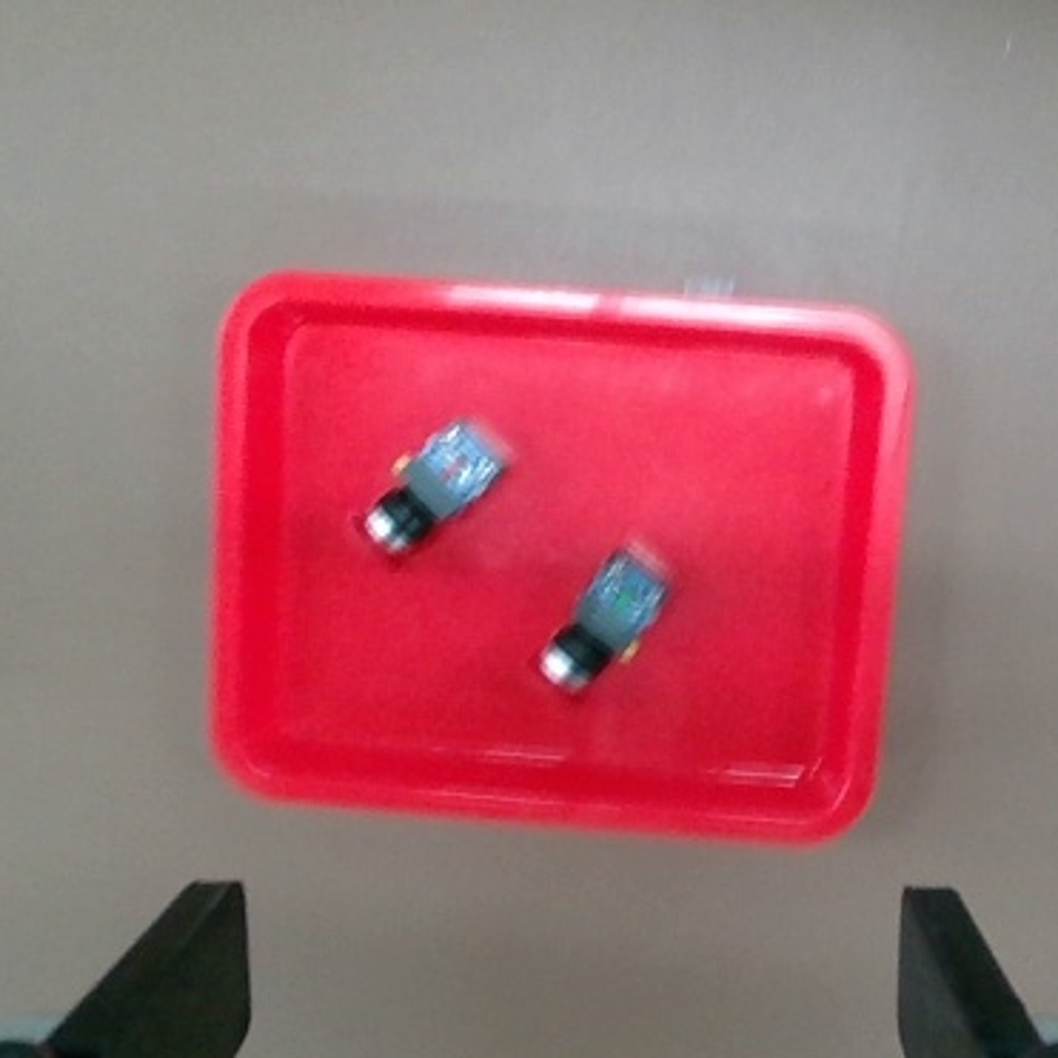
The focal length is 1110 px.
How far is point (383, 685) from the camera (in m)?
0.59
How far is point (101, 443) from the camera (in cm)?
58.0
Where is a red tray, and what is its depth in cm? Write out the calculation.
Pixel: (300, 654)
Edge pixels: (215, 536), (895, 580)
Span in pixels = √((895 − 215)² + (580 − 536)²) = 681 px
Real span ≈ 33.7 cm
Depth = focal length × real span / span in pixels = 1110 × 33.7 / 681 = 54.9 cm
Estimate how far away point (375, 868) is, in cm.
60.6
